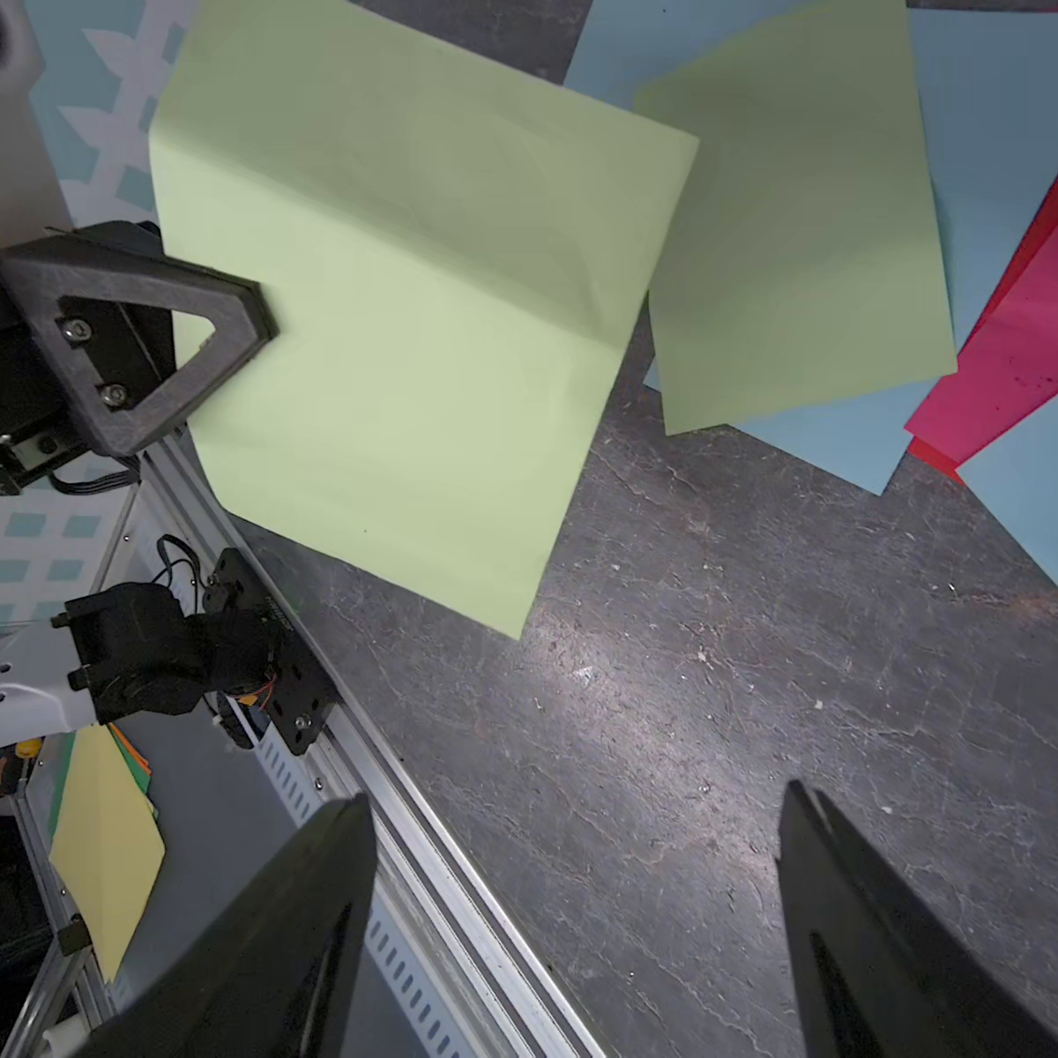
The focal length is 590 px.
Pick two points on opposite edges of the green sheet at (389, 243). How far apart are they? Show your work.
Physical size ≈ 17.4 cm
Endpoints: (277, 531), (464, 51)
Size in pixels = √((464 - 277)² + (531 - 51)²) = 515 px
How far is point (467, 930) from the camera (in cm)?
41.5
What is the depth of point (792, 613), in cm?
31.9
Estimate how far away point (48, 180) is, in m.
0.207
